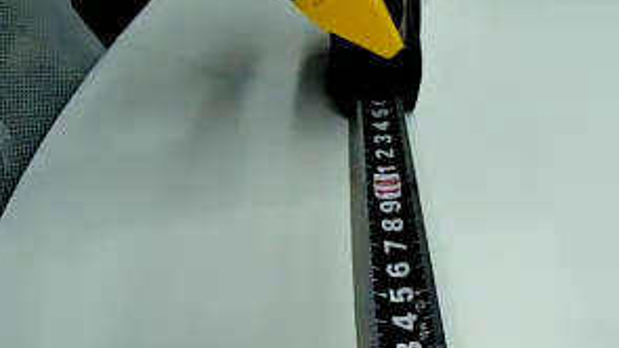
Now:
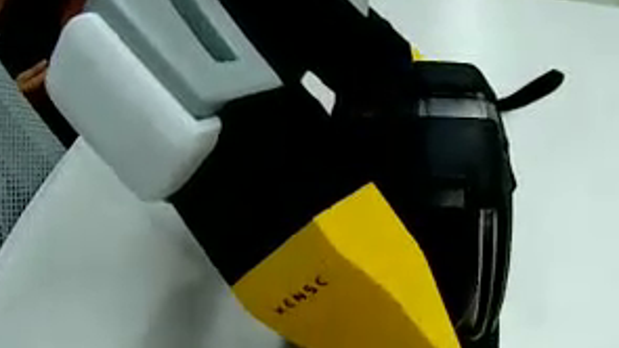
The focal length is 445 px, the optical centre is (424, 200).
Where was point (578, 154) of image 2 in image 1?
[486, 10]
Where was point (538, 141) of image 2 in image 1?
[457, 5]
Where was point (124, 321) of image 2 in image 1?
[177, 112]
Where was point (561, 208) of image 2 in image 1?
[470, 35]
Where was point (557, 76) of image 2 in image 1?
out of view
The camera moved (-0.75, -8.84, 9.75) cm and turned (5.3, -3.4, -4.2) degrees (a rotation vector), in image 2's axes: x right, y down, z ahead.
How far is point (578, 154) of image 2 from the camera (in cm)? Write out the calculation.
Same point in image 1: (486, 10)
Lens distortion: too large to triangulate
Estimated depth ≈ 23.6 cm
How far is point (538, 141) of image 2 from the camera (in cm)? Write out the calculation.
Same point in image 1: (457, 5)
Lens distortion: too large to triangulate
Estimated depth ≈ 24.3 cm
